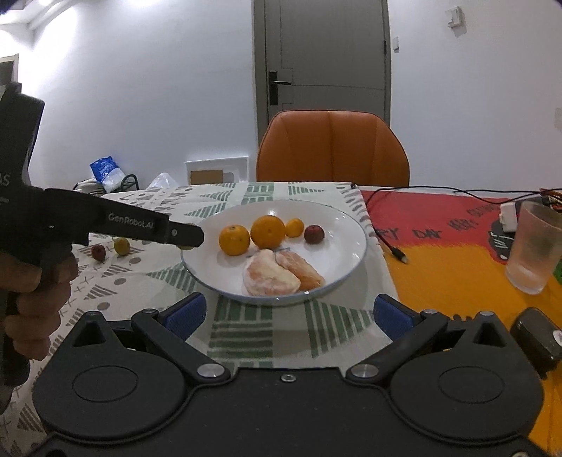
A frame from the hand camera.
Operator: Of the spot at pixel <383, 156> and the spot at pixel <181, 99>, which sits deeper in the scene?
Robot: The spot at pixel <181, 99>
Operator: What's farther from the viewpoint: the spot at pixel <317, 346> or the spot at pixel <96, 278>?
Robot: The spot at pixel <96, 278>
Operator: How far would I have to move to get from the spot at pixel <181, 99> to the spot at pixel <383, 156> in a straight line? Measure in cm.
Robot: 147.3 cm
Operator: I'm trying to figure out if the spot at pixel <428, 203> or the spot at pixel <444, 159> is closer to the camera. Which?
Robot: The spot at pixel <428, 203>
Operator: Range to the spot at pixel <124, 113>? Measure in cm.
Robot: 157.6 cm
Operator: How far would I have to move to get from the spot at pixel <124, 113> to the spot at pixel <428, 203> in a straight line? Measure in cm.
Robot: 207.4 cm
